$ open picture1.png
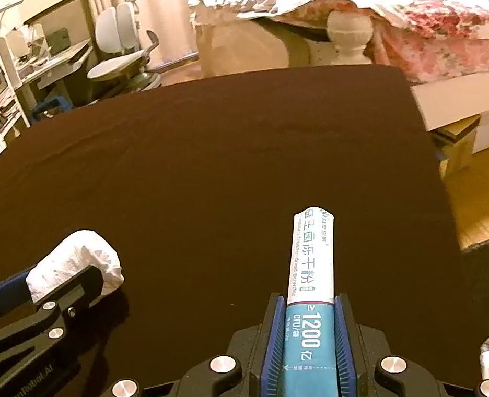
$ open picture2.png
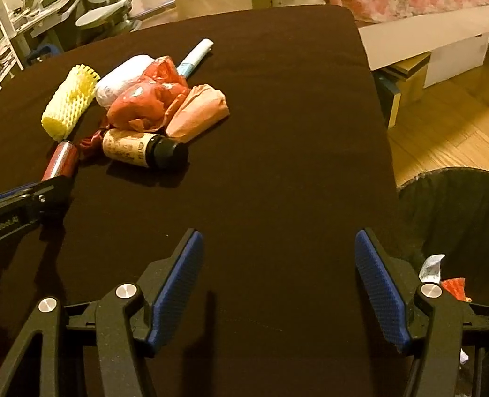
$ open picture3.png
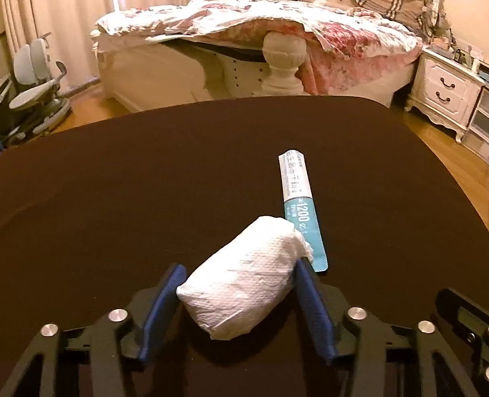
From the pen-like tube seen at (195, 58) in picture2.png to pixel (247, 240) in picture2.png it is 0.20 m.
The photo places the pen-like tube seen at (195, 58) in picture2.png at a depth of 0.26 m.
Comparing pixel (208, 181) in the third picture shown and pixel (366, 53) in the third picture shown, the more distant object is pixel (366, 53) in the third picture shown.
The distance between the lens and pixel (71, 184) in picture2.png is 0.19 m.
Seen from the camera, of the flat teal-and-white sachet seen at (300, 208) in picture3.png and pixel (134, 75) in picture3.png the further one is pixel (134, 75) in picture3.png.
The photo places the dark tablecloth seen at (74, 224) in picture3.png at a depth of 0.16 m.
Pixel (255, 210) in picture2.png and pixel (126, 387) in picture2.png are 0.12 m apart.
